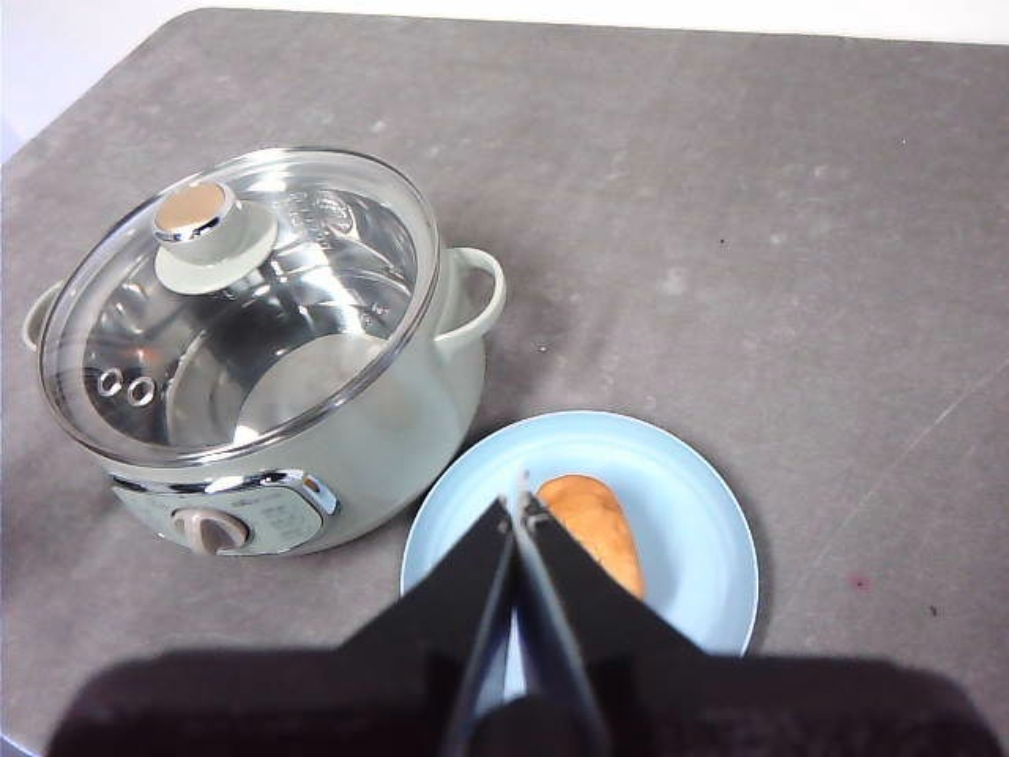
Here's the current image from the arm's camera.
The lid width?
14.7 cm
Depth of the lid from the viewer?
51.2 cm
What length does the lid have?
23.1 cm
